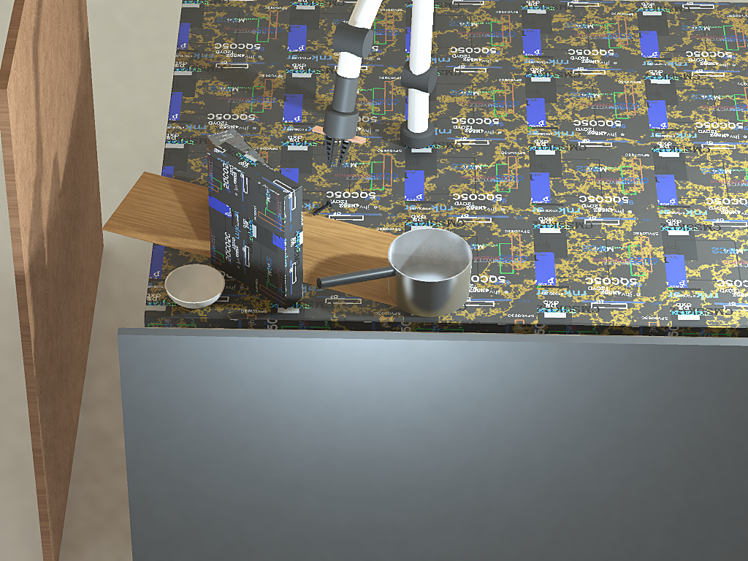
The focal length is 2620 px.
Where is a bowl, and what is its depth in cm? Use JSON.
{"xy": [194, 285], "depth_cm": 532.3}
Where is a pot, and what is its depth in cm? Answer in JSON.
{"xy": [421, 272], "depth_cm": 536.3}
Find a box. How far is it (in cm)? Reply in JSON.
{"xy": [256, 224], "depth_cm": 520.0}
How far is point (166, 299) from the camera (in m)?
5.297
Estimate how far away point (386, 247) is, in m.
5.430
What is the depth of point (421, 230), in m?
5.329
